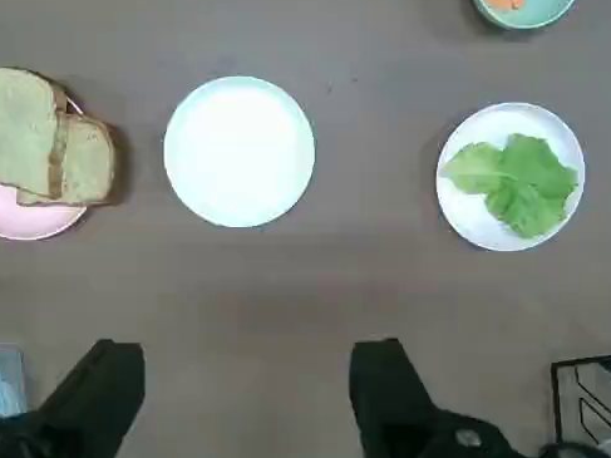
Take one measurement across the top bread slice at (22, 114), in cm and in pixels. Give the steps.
Physical size ≈ 13.8 cm
Endpoints: (18, 188), (25, 70)
Apparent size = √((25 - 18)² + (188 - 70)²) = 118 px
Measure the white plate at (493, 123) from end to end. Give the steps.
Physical size ≈ 18.4 cm
Endpoints: (510, 103), (510, 250)
Apparent size = 250 - 103 = 147 px
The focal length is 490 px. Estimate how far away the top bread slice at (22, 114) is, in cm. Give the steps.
Distance from the camera = focal length · physical size / apparent size = 490 · 13.8 / 118 = 57.3 cm
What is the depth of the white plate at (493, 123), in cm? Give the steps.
Distance from the camera = focal length · physical size / apparent size = 490 · 18.4 / 147 = 61.3 cm
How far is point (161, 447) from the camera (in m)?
0.665
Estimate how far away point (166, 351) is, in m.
0.649
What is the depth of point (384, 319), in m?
0.640
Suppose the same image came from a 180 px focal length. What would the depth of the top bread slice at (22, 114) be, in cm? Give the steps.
Distance from the camera = focal length · physical size / apparent size = 180 · 13.8 / 118 = 21.1 cm
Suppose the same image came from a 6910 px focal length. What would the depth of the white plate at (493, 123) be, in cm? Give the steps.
Distance from the camera = focal length · physical size / apparent size = 6910 · 18.4 / 147 = 864.9 cm
